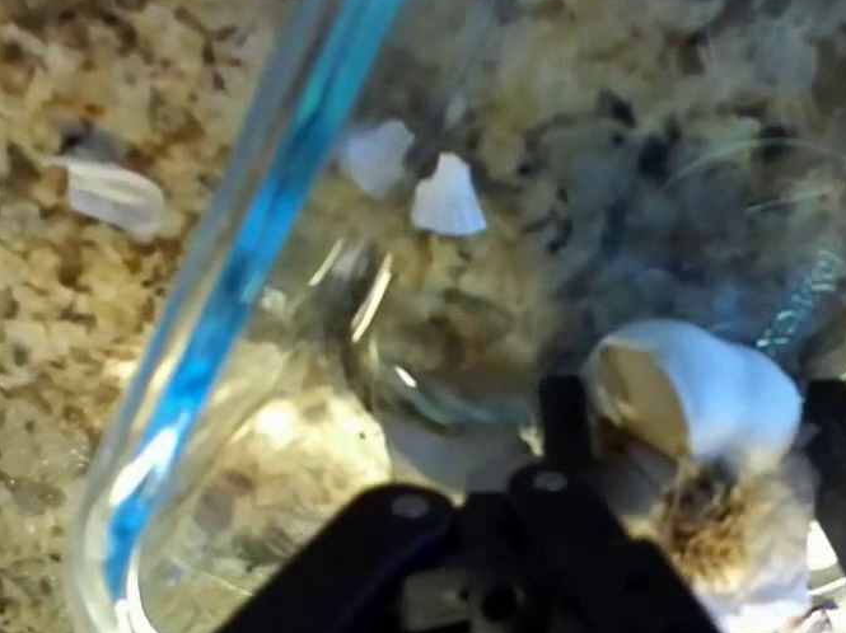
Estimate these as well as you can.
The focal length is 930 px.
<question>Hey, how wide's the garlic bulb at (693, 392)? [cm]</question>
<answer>~2.1 centimetres.</answer>
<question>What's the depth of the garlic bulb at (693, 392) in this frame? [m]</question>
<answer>~0.145 metres.</answer>
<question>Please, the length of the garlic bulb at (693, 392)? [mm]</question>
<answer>~35 millimetres.</answer>
